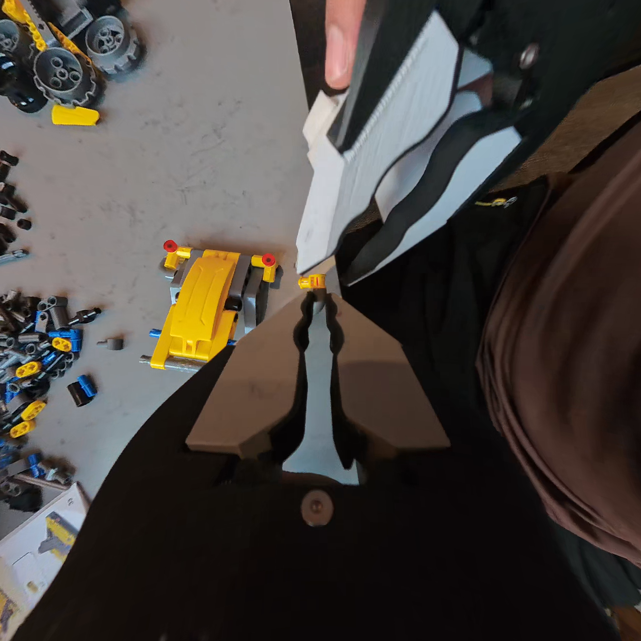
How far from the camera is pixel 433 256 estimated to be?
24.9cm

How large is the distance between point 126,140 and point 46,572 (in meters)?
0.310

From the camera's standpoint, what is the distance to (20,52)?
0.663 ft

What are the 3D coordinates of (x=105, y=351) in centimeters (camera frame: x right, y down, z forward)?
(-15.4, 2.2, 19.2)

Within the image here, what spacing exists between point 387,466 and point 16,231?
0.305 metres

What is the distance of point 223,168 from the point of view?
0.194m

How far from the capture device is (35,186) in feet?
0.680

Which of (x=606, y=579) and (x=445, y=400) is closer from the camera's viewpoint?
(x=445, y=400)

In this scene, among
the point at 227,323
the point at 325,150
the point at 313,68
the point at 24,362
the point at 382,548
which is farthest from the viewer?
the point at 313,68

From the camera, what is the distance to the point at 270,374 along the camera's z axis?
84 millimetres

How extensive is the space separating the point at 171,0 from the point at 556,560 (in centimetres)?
36.4

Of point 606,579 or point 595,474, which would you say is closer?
point 595,474

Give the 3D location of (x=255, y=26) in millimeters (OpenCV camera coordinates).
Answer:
(-48, -217, 198)

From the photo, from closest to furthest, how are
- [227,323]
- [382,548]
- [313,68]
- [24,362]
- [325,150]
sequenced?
[382,548] → [325,150] → [227,323] → [24,362] → [313,68]

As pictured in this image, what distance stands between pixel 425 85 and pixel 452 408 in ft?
0.321

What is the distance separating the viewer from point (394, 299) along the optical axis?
25.0 cm

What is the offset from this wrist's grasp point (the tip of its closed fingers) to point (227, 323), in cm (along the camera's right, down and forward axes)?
(-5.3, 1.6, 0.4)

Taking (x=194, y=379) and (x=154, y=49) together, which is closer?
(x=194, y=379)

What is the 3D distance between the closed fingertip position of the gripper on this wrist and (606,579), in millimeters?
344

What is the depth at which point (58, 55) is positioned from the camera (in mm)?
194

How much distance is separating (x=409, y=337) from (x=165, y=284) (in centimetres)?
20.7

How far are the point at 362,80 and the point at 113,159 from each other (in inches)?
8.49

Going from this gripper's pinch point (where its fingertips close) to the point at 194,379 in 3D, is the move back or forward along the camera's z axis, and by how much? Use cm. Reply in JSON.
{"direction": "back", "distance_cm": 7.0}

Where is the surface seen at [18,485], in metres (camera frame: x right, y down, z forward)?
(-0.205, 0.112, 0.183)

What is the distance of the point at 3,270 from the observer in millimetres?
205

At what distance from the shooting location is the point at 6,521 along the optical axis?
0.189 meters

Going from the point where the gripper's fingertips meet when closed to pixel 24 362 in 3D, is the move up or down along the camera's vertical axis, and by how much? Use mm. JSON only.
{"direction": "down", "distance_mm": 45}
